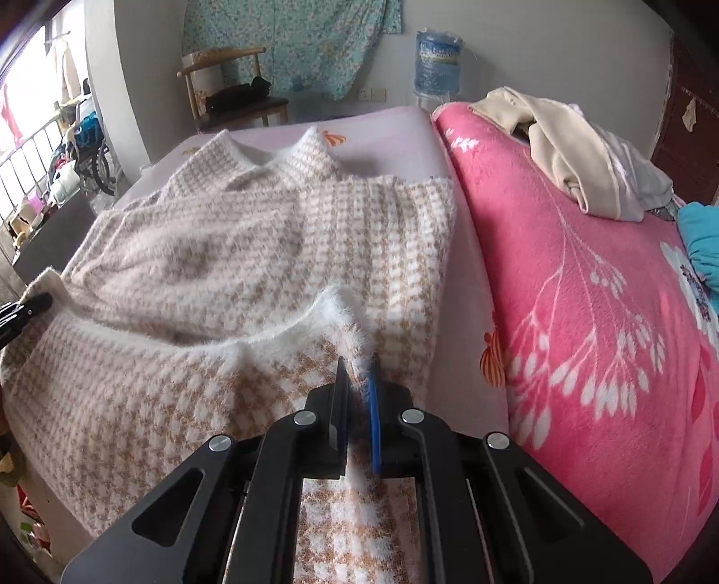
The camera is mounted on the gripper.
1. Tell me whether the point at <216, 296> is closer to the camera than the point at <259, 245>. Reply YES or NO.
YES
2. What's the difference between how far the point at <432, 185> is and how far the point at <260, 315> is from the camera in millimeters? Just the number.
58
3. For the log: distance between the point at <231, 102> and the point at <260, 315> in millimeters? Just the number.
1247
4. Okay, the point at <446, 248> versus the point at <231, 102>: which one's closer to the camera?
point at <446, 248>
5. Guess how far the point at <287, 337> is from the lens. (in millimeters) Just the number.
127
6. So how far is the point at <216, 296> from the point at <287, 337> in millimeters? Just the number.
71
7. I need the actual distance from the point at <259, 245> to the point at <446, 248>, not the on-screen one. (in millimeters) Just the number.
135
